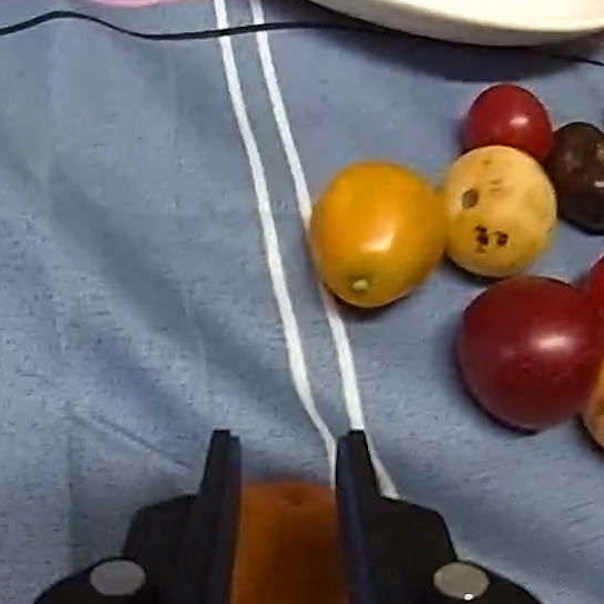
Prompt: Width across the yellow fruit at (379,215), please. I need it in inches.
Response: The true width of the yellow fruit at (379,215) is 1.5 inches.

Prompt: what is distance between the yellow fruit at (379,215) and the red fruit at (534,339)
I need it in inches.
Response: The distance of the yellow fruit at (379,215) from the red fruit at (534,339) is about 2.0 inches.

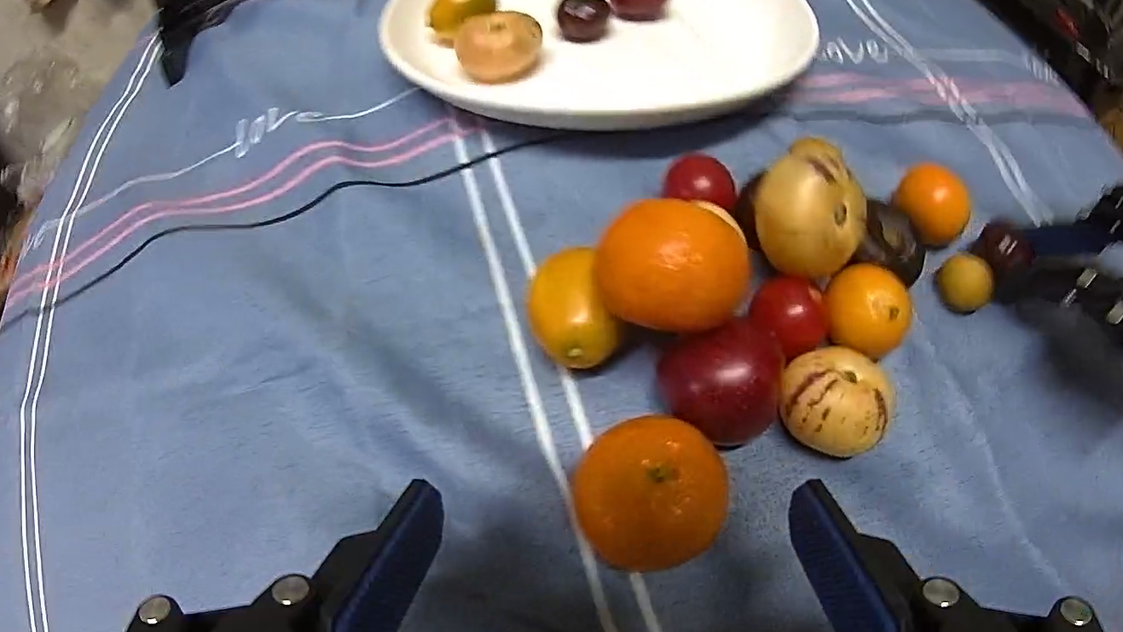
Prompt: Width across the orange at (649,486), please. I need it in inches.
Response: The true width of the orange at (649,486) is 1.7 inches.

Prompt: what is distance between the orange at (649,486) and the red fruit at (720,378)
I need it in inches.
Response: The distance of the orange at (649,486) from the red fruit at (720,378) is about 1.6 inches.

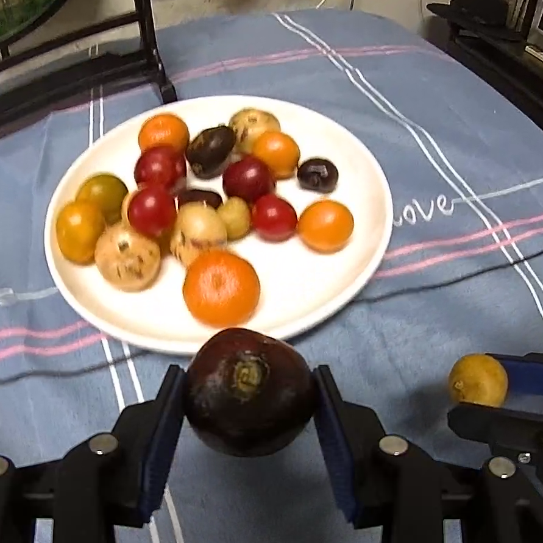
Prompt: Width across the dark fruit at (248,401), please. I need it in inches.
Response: The true width of the dark fruit at (248,401) is 1.6 inches.

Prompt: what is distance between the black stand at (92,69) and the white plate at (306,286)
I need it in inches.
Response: The distance of the black stand at (92,69) from the white plate at (306,286) is about 14.5 inches.

